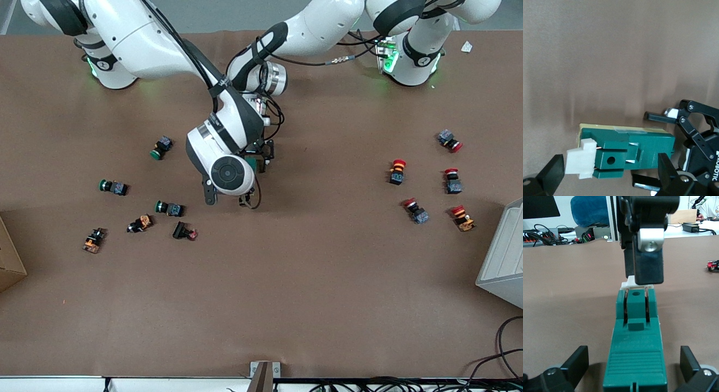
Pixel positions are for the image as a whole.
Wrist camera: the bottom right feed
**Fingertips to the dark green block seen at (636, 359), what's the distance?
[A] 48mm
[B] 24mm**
[A]

